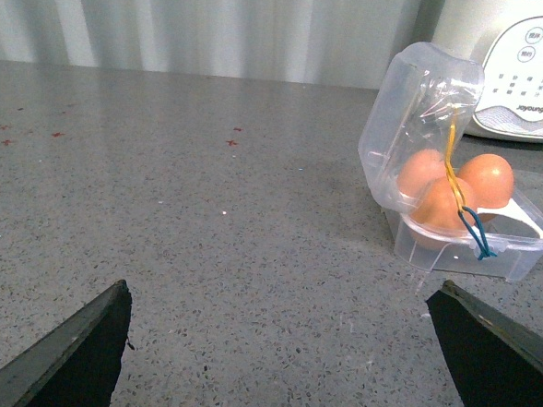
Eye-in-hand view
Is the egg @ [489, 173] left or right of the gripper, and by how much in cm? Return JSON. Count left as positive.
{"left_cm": -17.6}
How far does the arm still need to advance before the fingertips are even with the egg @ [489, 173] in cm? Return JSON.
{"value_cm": 18.1}
